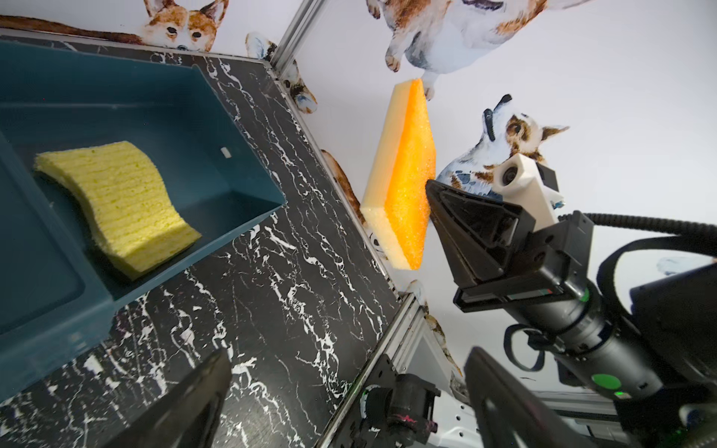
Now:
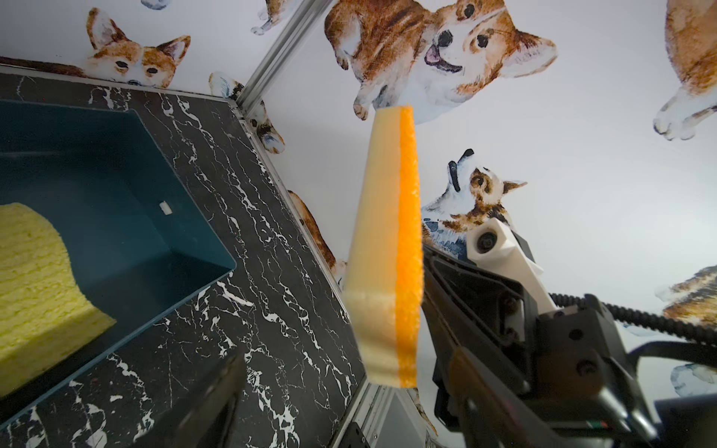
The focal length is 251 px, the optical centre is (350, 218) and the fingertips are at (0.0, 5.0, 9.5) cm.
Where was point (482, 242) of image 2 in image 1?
[506, 176]
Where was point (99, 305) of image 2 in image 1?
[188, 222]
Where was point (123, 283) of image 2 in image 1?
[199, 212]
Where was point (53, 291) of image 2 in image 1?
[158, 208]
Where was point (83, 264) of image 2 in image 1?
[171, 194]
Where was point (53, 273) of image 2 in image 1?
[156, 195]
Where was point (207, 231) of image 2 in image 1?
[261, 171]
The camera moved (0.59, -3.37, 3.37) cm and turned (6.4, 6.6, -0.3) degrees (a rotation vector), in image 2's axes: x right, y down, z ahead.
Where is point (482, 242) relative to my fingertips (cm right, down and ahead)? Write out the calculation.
In image 1: (506, 176)
Lens distortion: small, but non-square pixels can throw off triangulation
Estimated depth ≈ 21.8 cm
Right of the camera = (x - centre x) * depth / focal length = (482 - 350) * 21.8 / 251 = 11.5 cm
Down from the camera = (y - centre y) * depth / focal length = (242 - 218) * 21.8 / 251 = 2.1 cm
Offset = (right, down, depth) - fingertips = (11.5, 2.1, 21.8) - (0.0, 5.0, 9.5) = (11.5, -2.9, 12.3) cm
Between the fingers? no
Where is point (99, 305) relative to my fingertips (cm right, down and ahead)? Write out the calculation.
In image 1: (188, 222)
Lens distortion: small, but non-square pixels can throw off triangulation
Estimated depth ≈ 21.2 cm
Right of the camera ≈ -21.3 cm
Down from the camera ≈ 6.9 cm
Offset = (right, down, depth) - fingertips = (-21.3, 6.9, 21.2) - (0.0, 5.0, 9.5) = (-21.3, 1.9, 11.7) cm
Between the fingers? no
